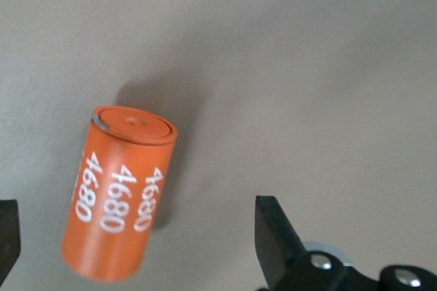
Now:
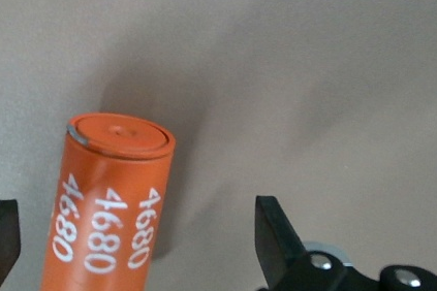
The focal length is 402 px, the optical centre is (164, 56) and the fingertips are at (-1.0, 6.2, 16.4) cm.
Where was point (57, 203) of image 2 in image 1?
[80, 175]
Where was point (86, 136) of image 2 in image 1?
[106, 124]
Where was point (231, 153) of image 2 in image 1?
[225, 145]
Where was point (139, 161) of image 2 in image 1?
[148, 146]
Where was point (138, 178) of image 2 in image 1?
[146, 159]
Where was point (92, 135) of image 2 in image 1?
[111, 123]
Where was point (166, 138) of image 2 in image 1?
[170, 130]
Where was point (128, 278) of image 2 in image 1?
[134, 237]
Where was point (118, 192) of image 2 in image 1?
[130, 169]
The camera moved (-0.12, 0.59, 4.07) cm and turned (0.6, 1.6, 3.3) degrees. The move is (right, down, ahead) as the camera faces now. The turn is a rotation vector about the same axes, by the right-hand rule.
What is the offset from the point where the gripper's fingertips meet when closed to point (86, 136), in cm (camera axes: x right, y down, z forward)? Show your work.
In image 1: (106, 124)
Lens distortion: small
Without the rotation = (106, 124) rotated by (-0.6, -1.6, -3.3) degrees = (99, 132)
Shift in x = 99 - 86 = 13 px
Pixels from centre = 99 - 164 = -65 px
Depth = (focal length * move right - pixels from centre * move ahead) / shift = (402 * (-0.12) - (-65) * 4.07) / 13 = (-48.24 - (-264.55)) / 13 = 216.31 / 13 = 16.6 cm
Right of the camera = (x - centre x) * depth / focal length = (86 - 164) * 16.6 / 402 = -3.2 cm
Down from the camera = (y - centre y) * depth / focal length = (136 - 56) * 16.6 / 402 = 3.3 cm
From the fingertips = (right, down, depth) - fingertips = (-3.2, 3.3, 16.6) - (-1.0, 6.2, 16.4) = (-2.2, -2.9, 0.2) cm
Between the fingers? no
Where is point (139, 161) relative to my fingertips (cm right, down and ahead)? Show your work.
In image 1: (148, 146)
Lens distortion: small
Without the rotation = (148, 146) rotated by (-0.6, -1.6, -3.3) degrees = (142, 152)
Shift in y = 152 - 161 = -9 px, too small to triangulate
Estimated depth ~ 15.3 cm
Right of the camera = (x - centre x) * depth / focal length = (139 - 164) * 15.3 / 402 = -1.0 cm
Down from the camera = (y - centre y) * depth / focal length = (161 - 56) * 15.3 / 402 = 4.0 cm
From the fingertips = (right, down, depth) - fingertips = (-1.0, 4.0, 15.3) - (-1.0, 6.2, 16.4) = (0.0, -2.2, -1.1) cm
Between the fingers? no
